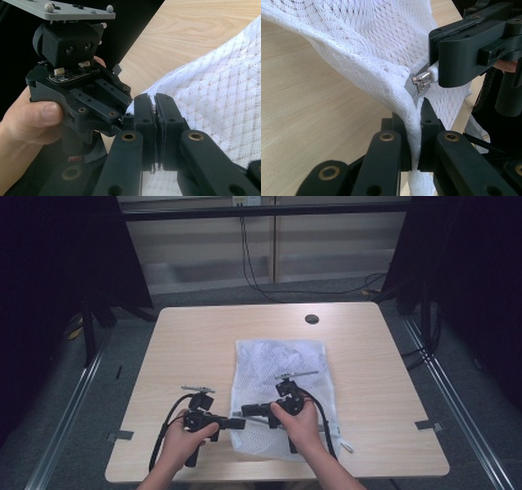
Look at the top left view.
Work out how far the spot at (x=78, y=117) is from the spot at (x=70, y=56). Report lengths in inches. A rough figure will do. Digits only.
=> 2
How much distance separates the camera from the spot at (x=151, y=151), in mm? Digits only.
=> 77
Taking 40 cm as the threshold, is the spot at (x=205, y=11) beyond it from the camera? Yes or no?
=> No.
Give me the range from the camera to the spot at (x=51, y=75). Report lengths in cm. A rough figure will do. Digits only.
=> 14
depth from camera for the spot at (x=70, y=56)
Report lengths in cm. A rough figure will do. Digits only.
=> 14
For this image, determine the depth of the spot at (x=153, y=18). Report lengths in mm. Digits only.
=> 412
